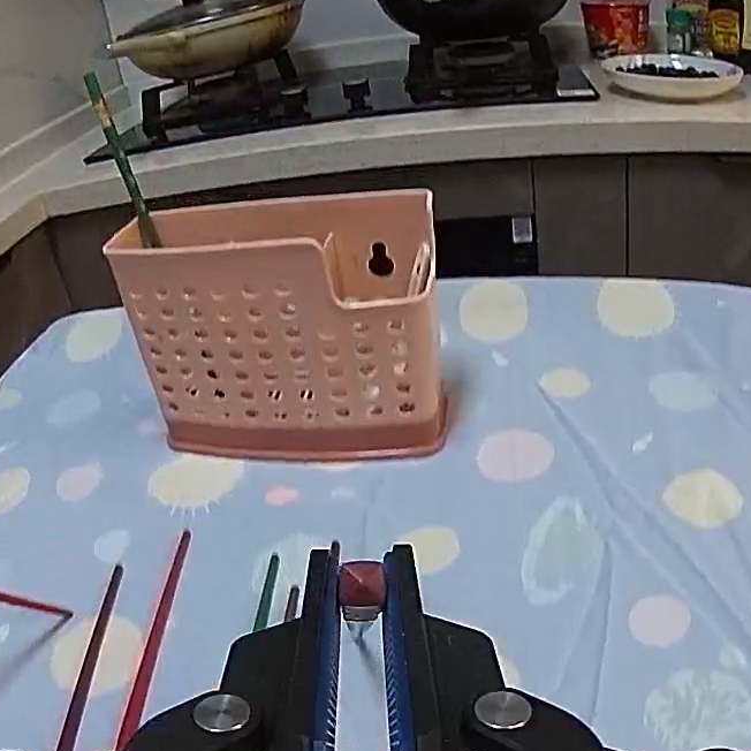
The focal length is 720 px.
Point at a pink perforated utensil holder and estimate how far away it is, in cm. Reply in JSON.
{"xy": [286, 323], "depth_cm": 39.0}
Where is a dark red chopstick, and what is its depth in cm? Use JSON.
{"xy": [86, 670], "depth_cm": 32.7}
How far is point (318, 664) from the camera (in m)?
0.09
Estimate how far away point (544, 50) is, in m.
0.94
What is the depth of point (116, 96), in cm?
135.8
